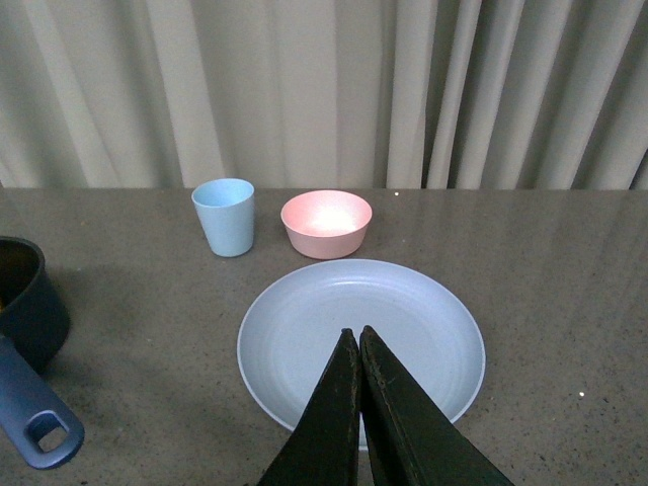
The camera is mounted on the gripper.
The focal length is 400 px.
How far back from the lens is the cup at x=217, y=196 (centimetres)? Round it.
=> I'd say 52 cm.
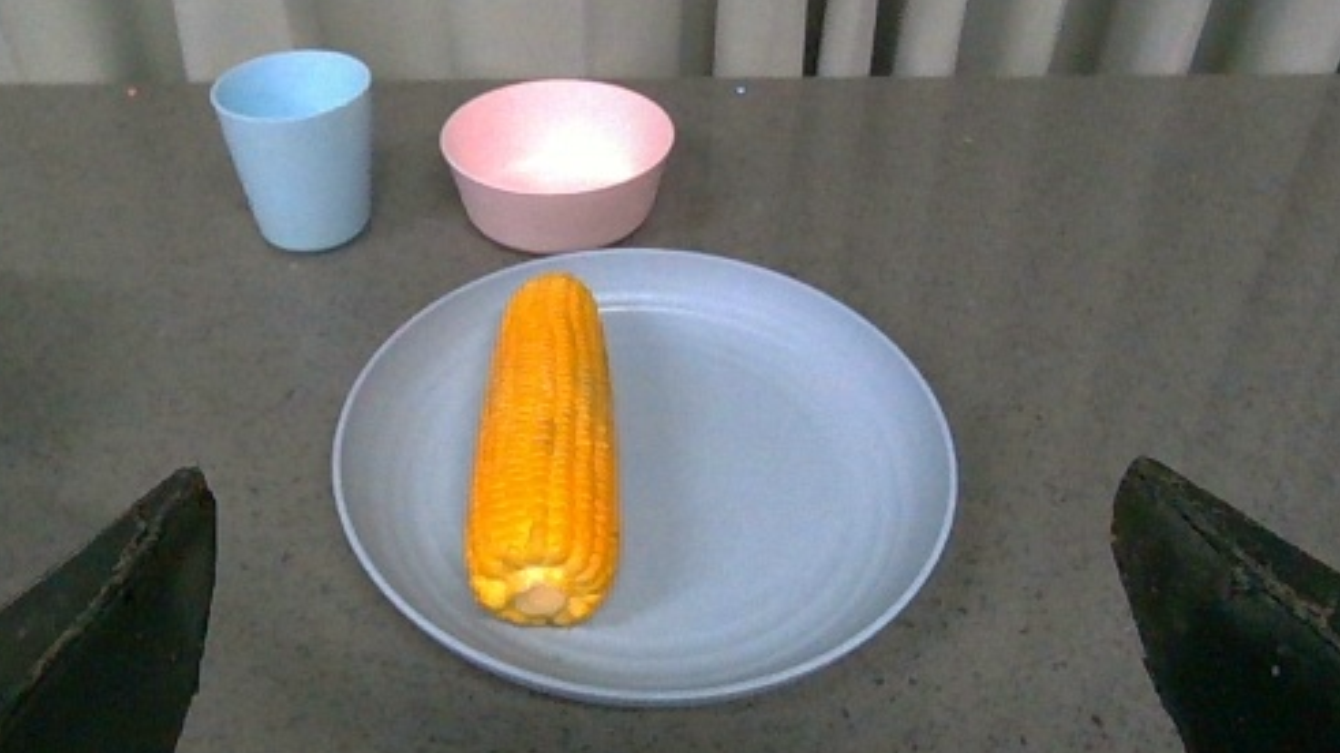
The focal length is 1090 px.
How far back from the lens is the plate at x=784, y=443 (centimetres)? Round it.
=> I'd say 42 cm.
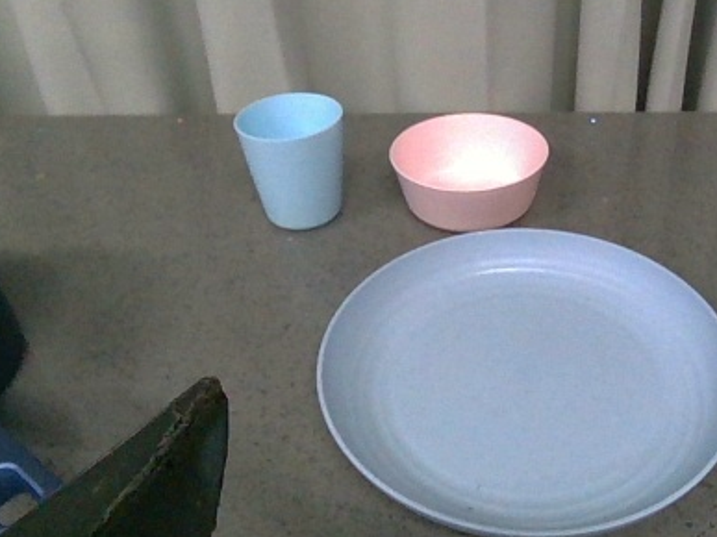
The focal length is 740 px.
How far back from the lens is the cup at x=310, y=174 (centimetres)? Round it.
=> I'd say 51 cm.
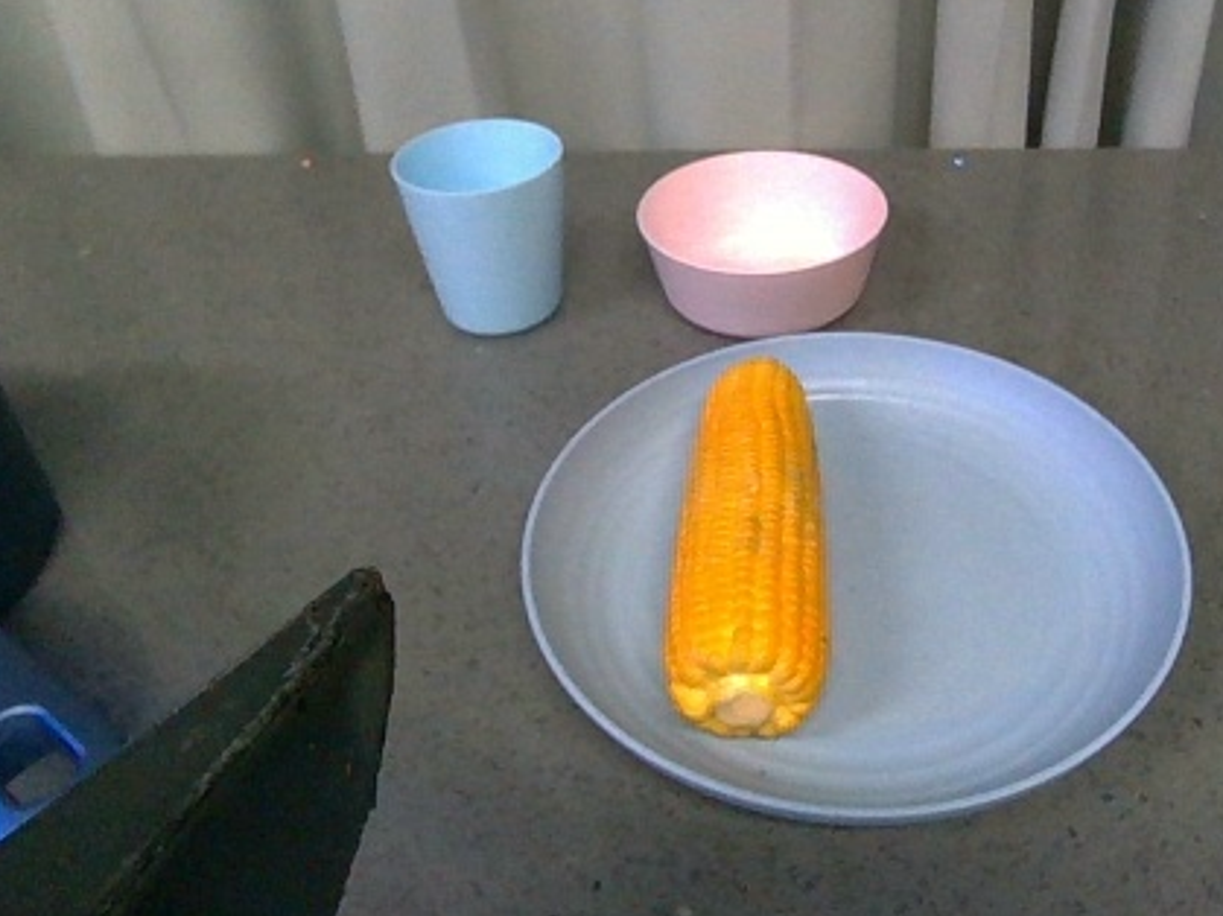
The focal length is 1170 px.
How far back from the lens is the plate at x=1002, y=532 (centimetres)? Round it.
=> I'd say 43 cm.
